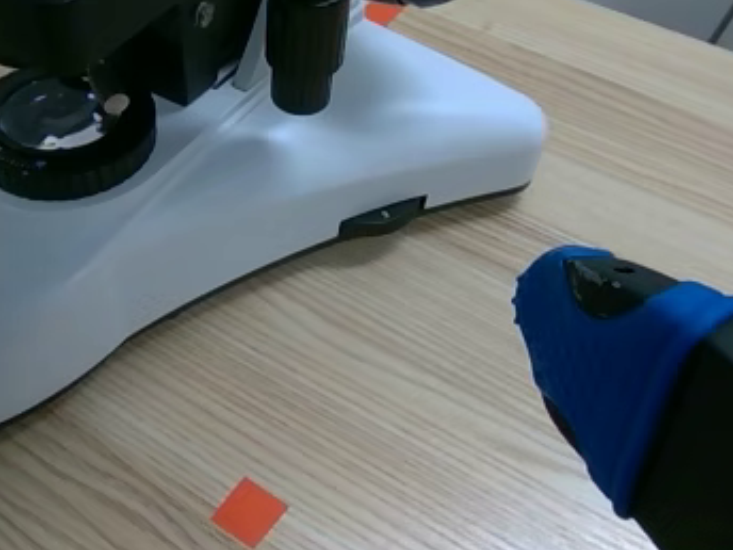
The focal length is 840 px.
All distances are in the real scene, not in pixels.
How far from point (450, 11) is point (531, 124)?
16.2 centimetres

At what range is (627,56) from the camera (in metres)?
0.501

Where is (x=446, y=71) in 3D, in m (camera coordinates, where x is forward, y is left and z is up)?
(0.377, -0.035, 0.091)

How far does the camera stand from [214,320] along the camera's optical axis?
0.338 m

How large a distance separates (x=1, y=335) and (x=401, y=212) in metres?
0.174

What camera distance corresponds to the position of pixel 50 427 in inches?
11.67

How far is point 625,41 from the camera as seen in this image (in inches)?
20.14

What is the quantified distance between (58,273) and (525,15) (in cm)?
35.7

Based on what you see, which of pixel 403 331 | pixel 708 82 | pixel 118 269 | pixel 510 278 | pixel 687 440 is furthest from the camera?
pixel 708 82

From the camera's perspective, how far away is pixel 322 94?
289mm

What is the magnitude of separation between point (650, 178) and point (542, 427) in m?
0.166

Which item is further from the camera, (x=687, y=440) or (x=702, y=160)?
(x=702, y=160)

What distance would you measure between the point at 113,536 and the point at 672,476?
0.224m

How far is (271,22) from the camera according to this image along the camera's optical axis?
0.270 metres

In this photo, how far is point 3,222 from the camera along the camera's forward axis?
0.881ft

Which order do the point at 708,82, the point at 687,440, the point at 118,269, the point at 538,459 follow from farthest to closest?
the point at 708,82
the point at 538,459
the point at 118,269
the point at 687,440

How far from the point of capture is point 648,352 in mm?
96

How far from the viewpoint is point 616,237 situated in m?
0.400

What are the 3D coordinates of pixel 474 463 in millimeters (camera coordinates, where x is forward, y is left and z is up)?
(313, -39, -69)

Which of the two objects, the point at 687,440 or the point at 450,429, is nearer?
the point at 687,440

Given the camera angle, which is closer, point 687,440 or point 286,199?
point 687,440

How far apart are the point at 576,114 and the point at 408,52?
0.415 ft

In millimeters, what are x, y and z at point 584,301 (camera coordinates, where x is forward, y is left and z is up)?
(107, -27, -3)
